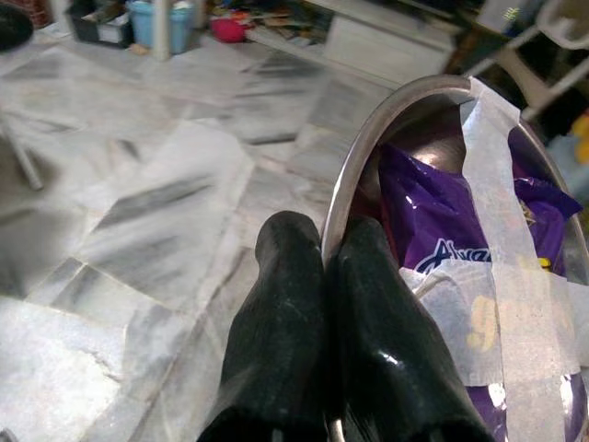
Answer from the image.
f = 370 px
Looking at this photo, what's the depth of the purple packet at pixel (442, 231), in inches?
It's roughly 4.5 inches from the lens.
